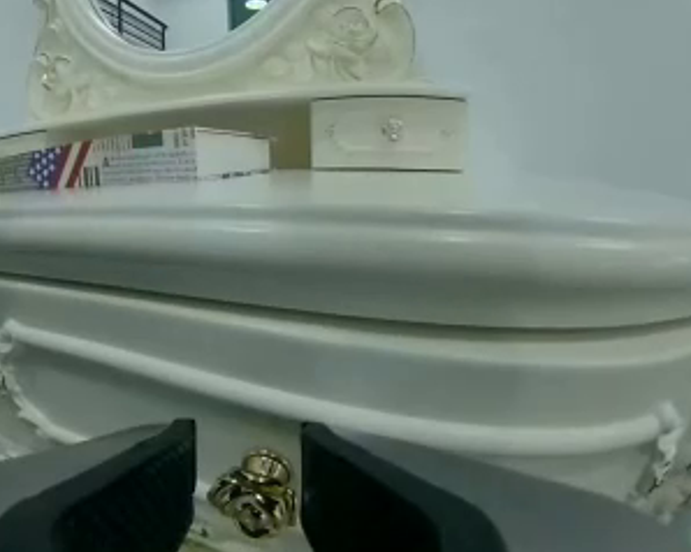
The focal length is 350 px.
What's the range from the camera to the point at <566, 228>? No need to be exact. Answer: 3 inches.
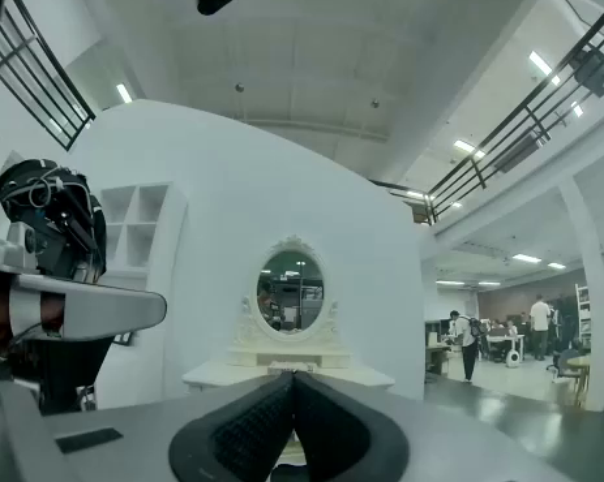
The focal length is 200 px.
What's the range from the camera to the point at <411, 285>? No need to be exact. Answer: 55 inches.
